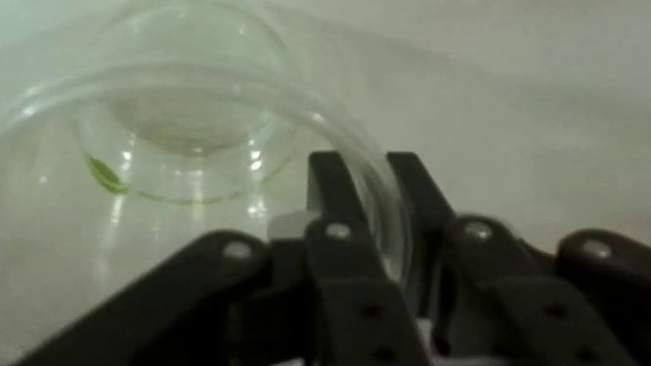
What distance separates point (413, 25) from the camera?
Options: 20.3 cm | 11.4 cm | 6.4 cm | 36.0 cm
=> 20.3 cm
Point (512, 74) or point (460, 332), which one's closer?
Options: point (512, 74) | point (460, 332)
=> point (460, 332)
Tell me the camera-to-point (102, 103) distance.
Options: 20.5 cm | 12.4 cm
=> 20.5 cm
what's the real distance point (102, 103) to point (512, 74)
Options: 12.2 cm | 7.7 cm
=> 12.2 cm
